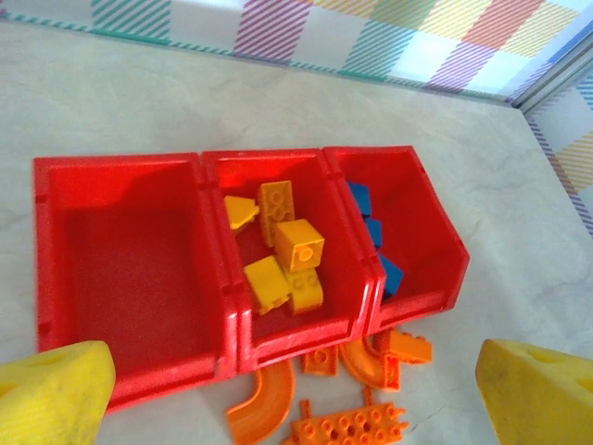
**Question:** Tell me the distance from the viewpoint to point 158,403.
**Answer:** About 283 millimeters

**Question:** Tell me the distance from the viewpoint to point 98,379.
**Answer:** About 87 millimeters

**Question:** Would point 561,205 be farther from the viewpoint than point 98,345? (Y/N)
**Answer:** Y

**Question:** What is the true 3D distance from point 98,379 to point 346,150?
**Answer:** About 321 millimeters

**Question:** So which is further, point 68,328 or point 153,332?
**Answer:** Point 153,332

**Question:** Work out how far point 561,205 is from point 68,328.
**Answer:** About 719 millimeters

**Question:** Estimate how far from the lens point 346,150 is.
**Answer:** About 370 millimeters

